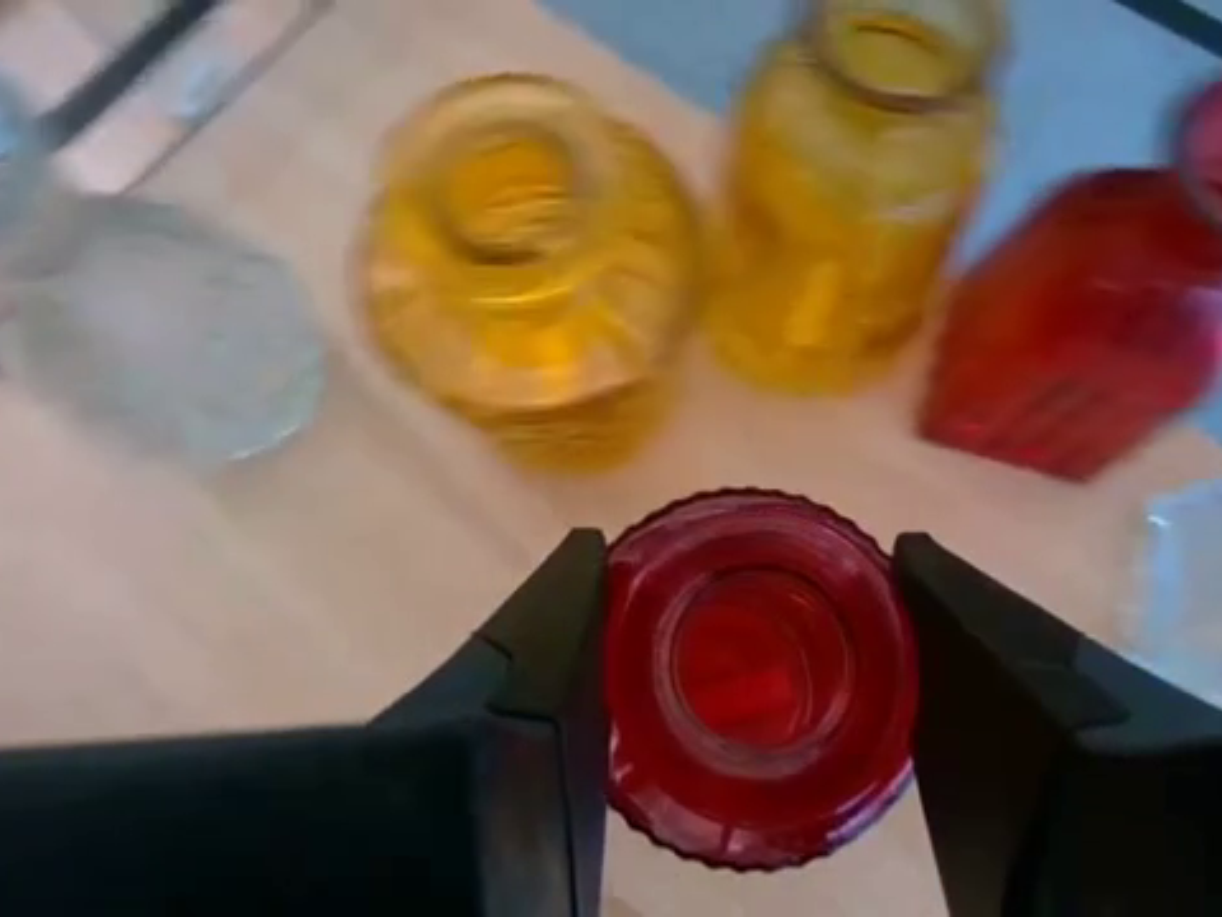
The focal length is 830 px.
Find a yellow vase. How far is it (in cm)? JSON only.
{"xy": [864, 115], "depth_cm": 14.3}
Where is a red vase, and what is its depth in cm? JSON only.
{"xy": [1095, 334], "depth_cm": 16.0}
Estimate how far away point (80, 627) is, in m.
0.342
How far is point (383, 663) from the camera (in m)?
0.338
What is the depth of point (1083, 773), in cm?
6.2
